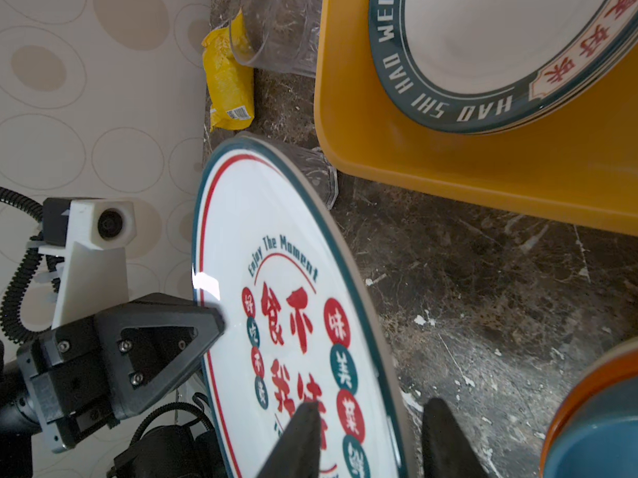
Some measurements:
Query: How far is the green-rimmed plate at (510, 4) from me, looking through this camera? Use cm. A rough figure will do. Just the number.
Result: 19
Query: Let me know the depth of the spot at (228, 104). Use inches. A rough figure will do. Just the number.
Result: 19
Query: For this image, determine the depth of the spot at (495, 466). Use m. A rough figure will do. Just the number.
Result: 0.24
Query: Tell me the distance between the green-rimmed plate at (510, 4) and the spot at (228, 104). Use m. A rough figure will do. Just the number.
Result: 0.38
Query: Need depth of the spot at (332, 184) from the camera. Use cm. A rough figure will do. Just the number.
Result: 36
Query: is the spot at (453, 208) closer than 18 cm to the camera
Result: No.
